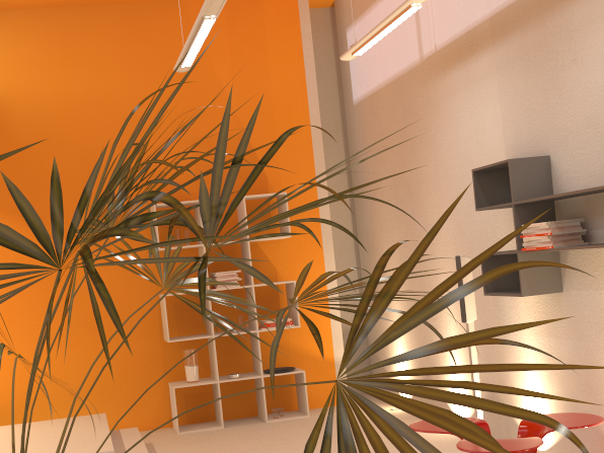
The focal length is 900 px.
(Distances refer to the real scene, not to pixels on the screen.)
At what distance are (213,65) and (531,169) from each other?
12.6ft

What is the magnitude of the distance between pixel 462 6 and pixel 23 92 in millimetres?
3873

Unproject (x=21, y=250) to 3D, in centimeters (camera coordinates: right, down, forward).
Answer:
(-63, 5, 196)

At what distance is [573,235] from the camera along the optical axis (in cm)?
498

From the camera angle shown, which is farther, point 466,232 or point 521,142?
point 466,232

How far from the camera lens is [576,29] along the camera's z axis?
500cm

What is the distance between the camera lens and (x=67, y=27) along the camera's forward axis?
26.2ft

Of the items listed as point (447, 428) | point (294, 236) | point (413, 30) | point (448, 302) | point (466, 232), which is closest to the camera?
point (447, 428)

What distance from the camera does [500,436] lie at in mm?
6234

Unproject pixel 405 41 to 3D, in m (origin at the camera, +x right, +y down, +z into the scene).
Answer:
(0.80, -1.45, 7.27)

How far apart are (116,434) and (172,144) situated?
2674 millimetres

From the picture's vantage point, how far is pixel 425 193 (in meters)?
7.14

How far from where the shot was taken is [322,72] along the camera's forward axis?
29.7 feet

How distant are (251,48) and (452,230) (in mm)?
2833

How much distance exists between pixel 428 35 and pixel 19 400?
15.0 feet

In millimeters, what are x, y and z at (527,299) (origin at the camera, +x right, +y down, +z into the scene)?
(1392, 458, 5721)

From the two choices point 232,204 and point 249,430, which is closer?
point 232,204

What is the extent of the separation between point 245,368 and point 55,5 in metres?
3.67

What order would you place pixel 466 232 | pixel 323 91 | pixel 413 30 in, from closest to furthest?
pixel 466 232
pixel 413 30
pixel 323 91

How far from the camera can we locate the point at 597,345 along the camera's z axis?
16.5 feet

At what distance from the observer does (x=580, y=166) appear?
16.6ft

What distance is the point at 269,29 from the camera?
8435 mm

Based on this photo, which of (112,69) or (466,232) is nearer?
(466,232)
